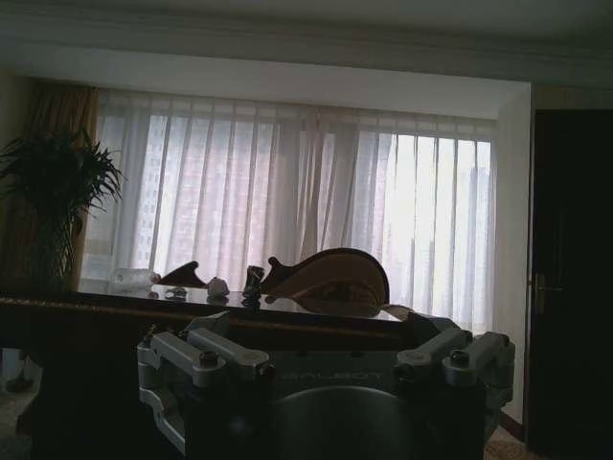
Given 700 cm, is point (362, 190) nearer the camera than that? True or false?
true

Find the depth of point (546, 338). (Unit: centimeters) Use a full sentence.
Point (546, 338) appears at a camera distance of 211.1 cm.

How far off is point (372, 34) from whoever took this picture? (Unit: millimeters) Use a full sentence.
The distance from the camera to point (372, 34) is 2368 mm.

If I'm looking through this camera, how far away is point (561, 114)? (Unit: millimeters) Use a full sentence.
Relative to the camera, point (561, 114) sits at a depth of 2191 mm.

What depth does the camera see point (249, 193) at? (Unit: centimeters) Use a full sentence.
In camera coordinates, point (249, 193) has a depth of 321.8 cm.

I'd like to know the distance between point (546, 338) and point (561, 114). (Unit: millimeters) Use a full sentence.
Between point (546, 338) and point (561, 114), the distance is 1311 mm.

